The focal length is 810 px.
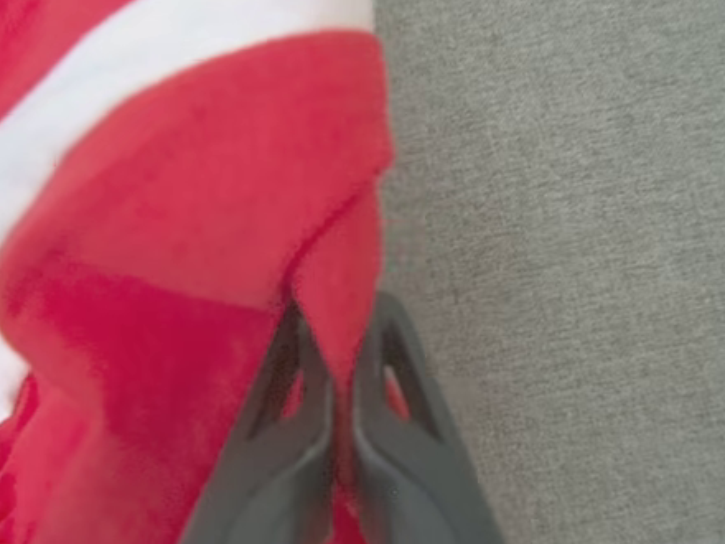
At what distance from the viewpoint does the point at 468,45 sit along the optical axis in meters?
0.203

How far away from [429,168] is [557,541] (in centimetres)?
9.0

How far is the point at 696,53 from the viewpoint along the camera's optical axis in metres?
0.199

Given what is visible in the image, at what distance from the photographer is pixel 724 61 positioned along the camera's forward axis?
19.8 centimetres

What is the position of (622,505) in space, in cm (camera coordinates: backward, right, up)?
(-18.1, 5.7, -5.1)

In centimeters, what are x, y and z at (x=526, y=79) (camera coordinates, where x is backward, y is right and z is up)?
(-20.0, 4.1, 4.8)

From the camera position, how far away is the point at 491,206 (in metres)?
0.194

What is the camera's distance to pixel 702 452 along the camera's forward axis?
0.181 meters

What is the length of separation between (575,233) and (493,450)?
54 millimetres

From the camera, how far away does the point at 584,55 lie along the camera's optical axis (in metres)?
0.201

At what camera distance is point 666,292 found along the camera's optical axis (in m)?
0.188

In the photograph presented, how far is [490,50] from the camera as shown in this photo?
20.3 centimetres

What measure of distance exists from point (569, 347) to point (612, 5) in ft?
0.291

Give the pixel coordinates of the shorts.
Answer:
[109,183]
